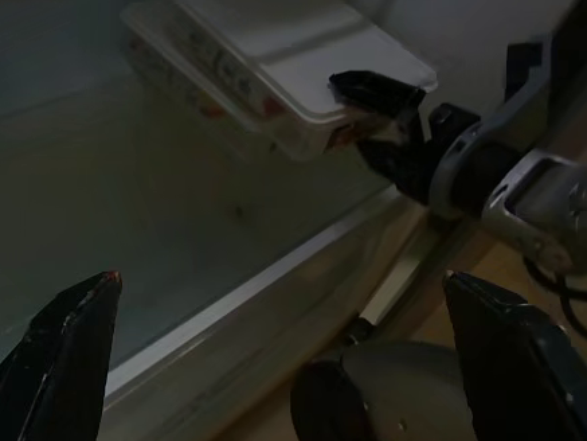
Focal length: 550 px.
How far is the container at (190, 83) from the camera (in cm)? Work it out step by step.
Physical size: about 17.7 cm
Opposite edges: (129, 5), (251, 161)
Size in the image = sqrt((251 - 129)^2 + (161 - 5)^2) = 198 px
Distance = focal length * physical size / size in the image = 550 * 17.7 / 198 = 49.2 cm
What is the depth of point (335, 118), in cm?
38.7
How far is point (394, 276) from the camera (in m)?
0.639
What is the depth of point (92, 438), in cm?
9.0
